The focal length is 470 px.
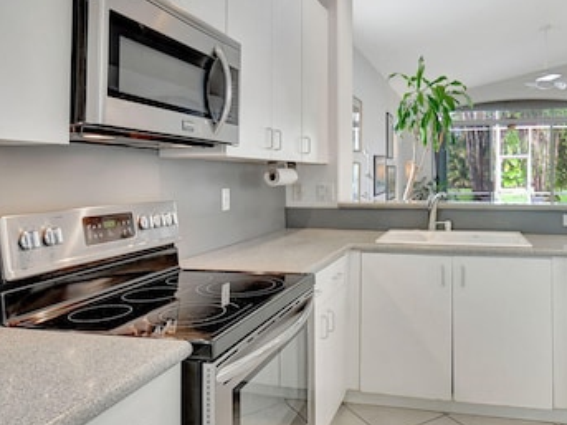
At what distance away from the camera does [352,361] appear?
7.98 ft

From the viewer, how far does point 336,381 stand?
2.23m

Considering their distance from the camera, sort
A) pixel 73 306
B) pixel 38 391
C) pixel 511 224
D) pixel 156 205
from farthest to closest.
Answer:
1. pixel 511 224
2. pixel 156 205
3. pixel 73 306
4. pixel 38 391

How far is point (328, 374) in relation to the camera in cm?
210

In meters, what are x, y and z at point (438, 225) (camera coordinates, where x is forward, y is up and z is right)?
(2.79, -0.08, 0.97)

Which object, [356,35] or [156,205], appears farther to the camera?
[356,35]

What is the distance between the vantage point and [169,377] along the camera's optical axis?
1.02 m

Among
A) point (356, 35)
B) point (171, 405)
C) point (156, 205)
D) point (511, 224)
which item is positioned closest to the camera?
point (171, 405)

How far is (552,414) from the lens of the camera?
7.13 ft

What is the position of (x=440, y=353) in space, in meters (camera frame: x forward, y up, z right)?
(2.27, -0.71, 0.80)

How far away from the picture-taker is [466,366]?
7.33 feet

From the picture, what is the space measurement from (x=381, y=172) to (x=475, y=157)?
2.63m

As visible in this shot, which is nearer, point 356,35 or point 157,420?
point 157,420

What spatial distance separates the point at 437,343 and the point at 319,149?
1263mm

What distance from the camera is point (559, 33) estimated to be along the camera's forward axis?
5.01m

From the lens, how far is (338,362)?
225cm

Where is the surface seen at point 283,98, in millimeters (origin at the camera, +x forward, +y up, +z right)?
(2233, 540, 15)

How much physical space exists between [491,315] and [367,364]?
68cm

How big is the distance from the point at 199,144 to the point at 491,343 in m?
1.65

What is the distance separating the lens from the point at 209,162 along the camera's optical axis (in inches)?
86.8

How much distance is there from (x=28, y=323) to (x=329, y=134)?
79.9 inches

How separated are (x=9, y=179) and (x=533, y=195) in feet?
24.7

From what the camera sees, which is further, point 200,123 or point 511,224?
point 511,224
